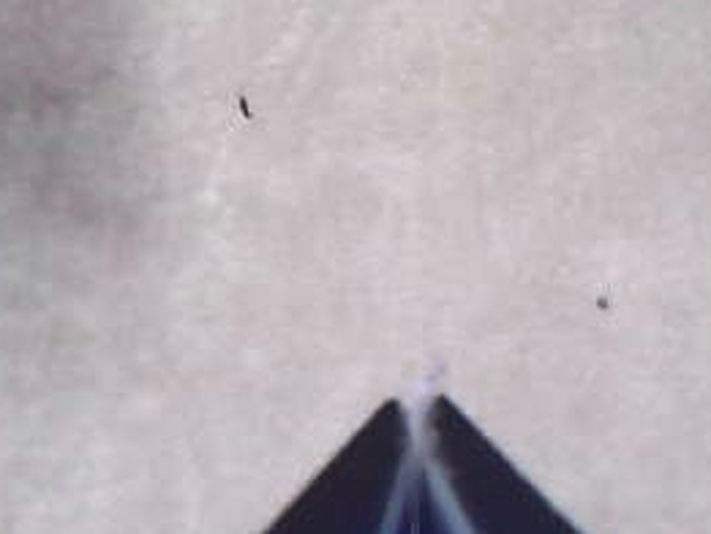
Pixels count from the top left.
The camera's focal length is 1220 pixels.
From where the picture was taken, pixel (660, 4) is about 11 inches away.
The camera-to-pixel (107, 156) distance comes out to 13 inches.
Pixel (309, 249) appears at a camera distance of 12 inches.
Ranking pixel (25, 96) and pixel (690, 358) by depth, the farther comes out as pixel (25, 96).
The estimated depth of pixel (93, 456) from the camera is 13 inches.
